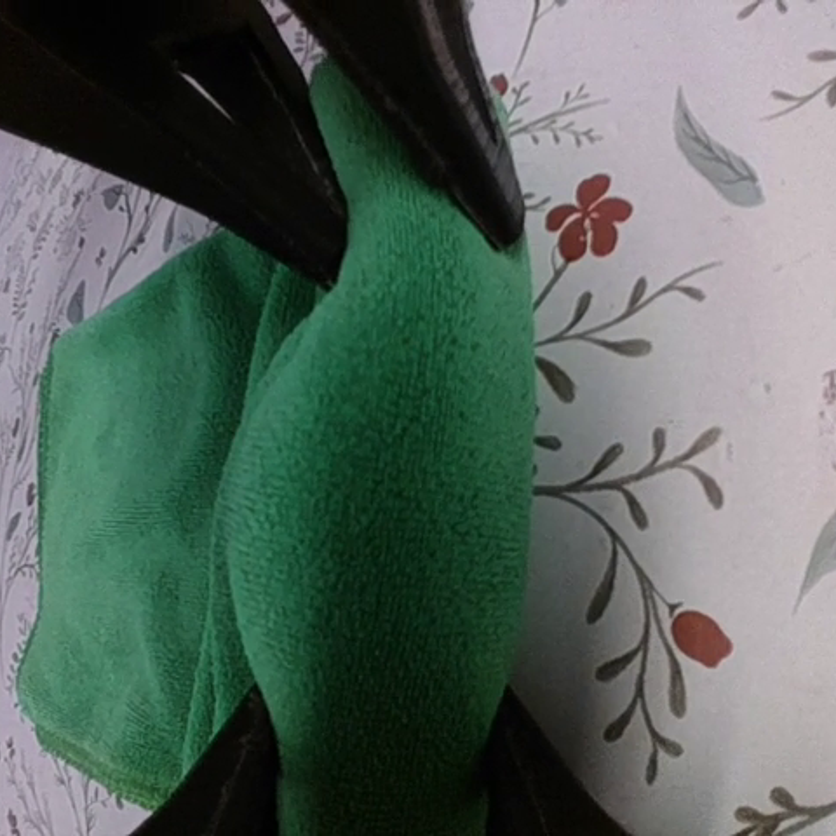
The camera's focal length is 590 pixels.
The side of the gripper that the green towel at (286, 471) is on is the left.
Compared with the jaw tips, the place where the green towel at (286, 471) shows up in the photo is higher.
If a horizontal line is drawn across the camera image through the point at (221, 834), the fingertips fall above it.
